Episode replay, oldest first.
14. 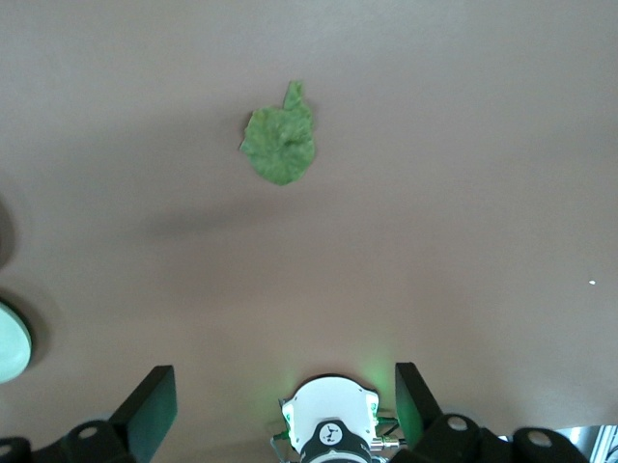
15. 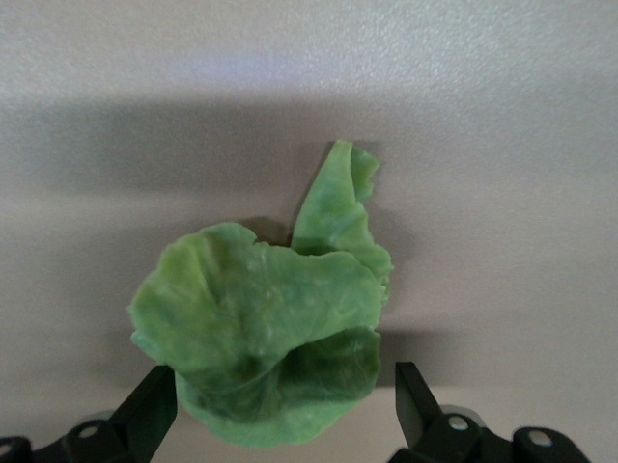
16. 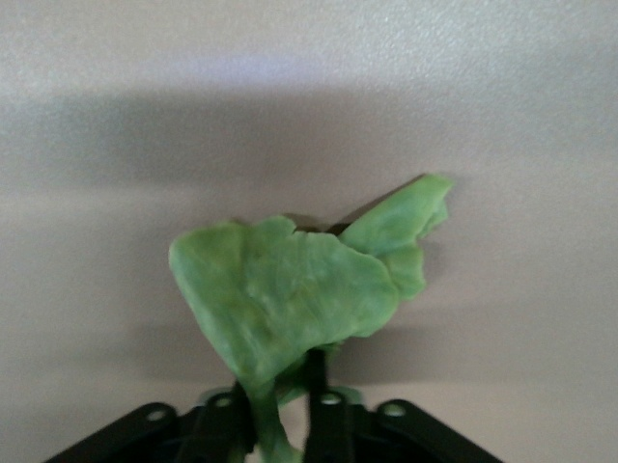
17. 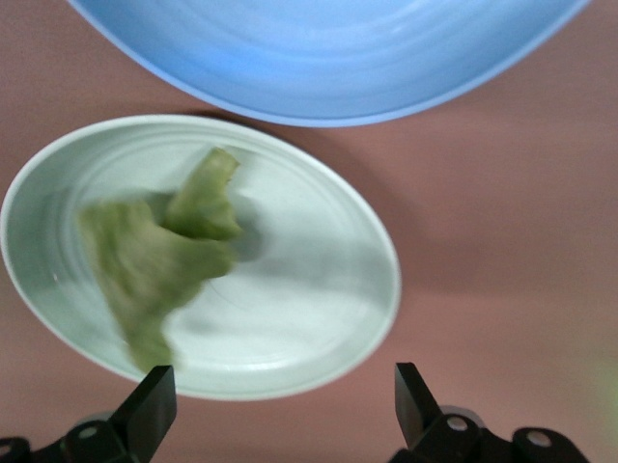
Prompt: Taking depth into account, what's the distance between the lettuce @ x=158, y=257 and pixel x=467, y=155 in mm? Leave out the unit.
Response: 153

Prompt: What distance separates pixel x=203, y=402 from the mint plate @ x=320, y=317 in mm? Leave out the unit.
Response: 161

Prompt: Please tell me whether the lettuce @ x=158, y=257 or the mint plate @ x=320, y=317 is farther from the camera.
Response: mint plate

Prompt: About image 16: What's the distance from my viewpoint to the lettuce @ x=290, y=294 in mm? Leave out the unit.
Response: 124

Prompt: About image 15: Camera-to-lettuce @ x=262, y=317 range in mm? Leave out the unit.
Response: 125

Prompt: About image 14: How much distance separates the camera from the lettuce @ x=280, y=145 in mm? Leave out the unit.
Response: 500

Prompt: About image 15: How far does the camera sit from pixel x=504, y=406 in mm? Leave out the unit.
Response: 161

